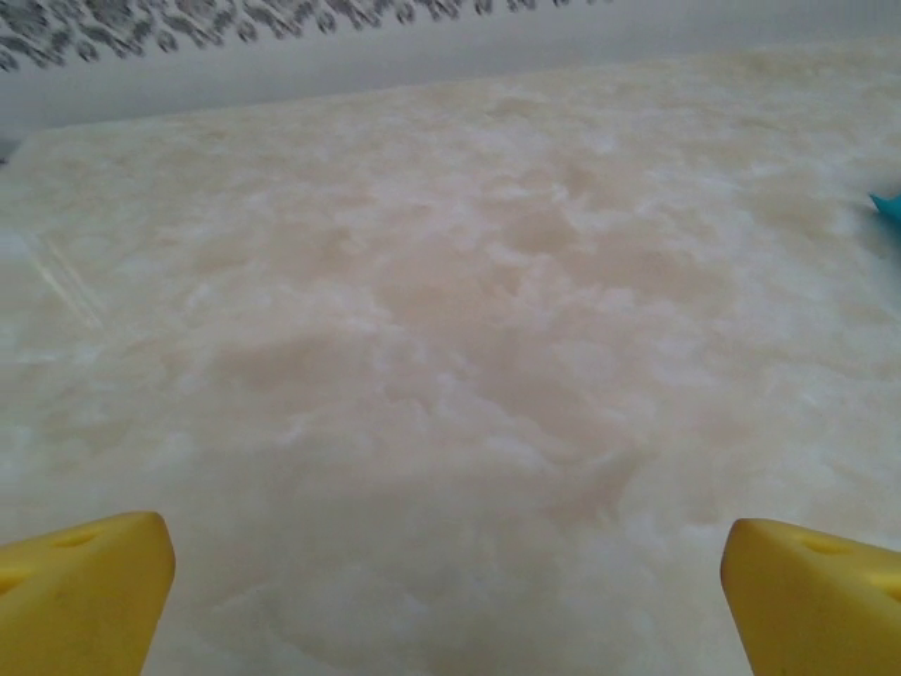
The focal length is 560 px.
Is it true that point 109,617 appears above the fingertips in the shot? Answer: No
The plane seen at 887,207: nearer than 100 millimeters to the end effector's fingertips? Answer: No
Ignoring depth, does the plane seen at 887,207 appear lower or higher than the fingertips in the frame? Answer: Higher
